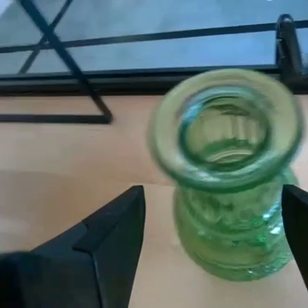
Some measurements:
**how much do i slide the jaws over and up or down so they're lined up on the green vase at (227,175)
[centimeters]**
Right by 0.3 cm, up by 2.0 cm.

